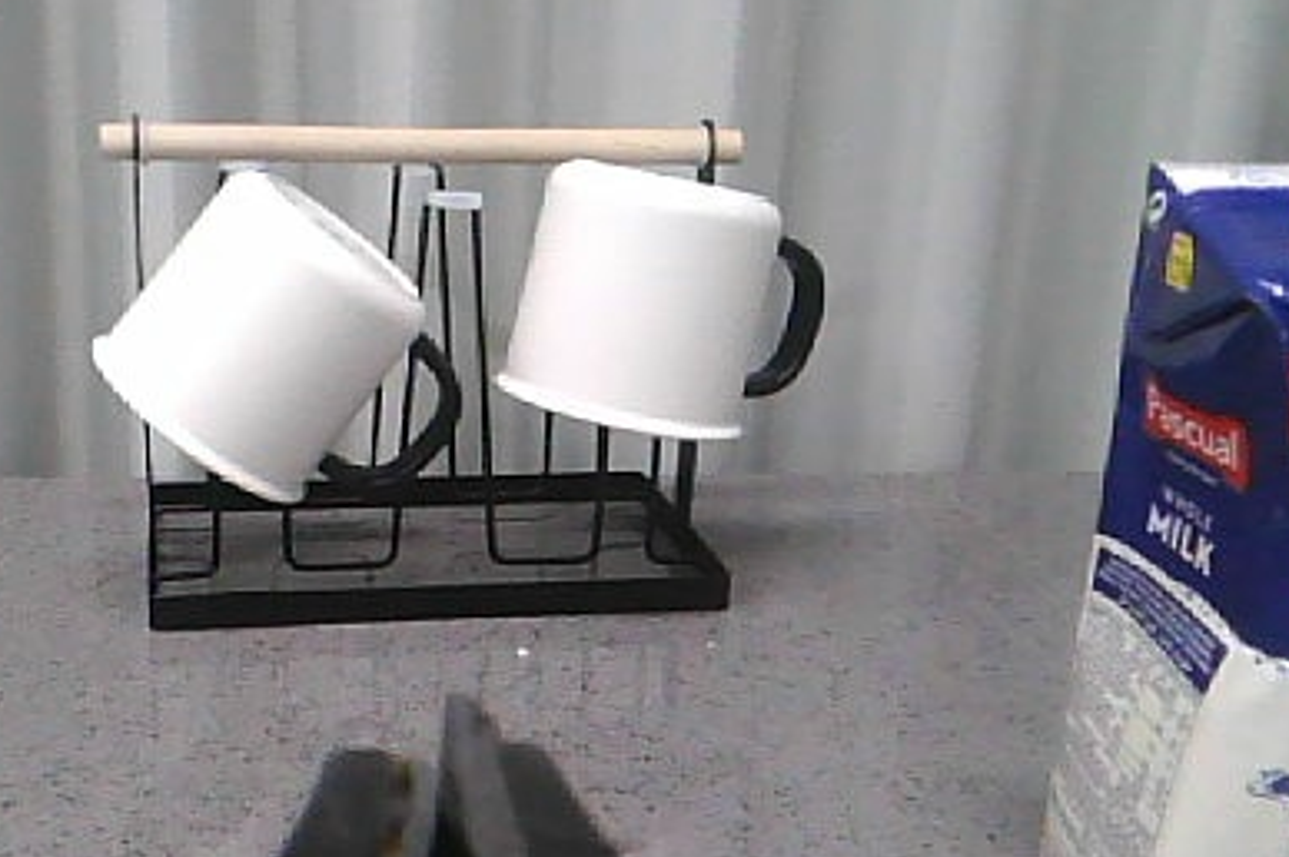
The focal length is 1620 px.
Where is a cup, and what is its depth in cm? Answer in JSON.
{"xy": [270, 327], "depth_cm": 54.9}
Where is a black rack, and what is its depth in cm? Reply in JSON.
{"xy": [490, 536], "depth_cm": 68.5}
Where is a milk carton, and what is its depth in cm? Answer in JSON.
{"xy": [1260, 785], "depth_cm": 35.7}
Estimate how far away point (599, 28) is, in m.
0.751
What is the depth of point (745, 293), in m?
0.576
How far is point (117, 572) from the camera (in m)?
0.663
